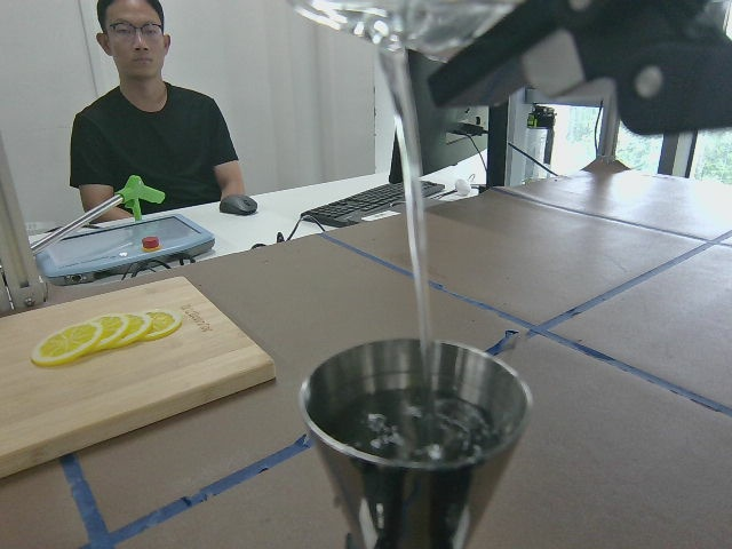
What's farther from the viewpoint: the spot at (249, 366) or the spot at (333, 520)?
The spot at (249, 366)
Is the spot at (80, 130) more remote from the camera than the spot at (23, 315)? Write 1 for yes and 0 for no.
1
Report the depth value at the spot at (591, 406). (Unit: cm)
40.2 centimetres
Report the depth value at the spot at (345, 508). (Unit: cm)
10.9 centimetres
Please report the distance between the lens and the spot at (283, 345). (Unit: cm)
49.6 centimetres
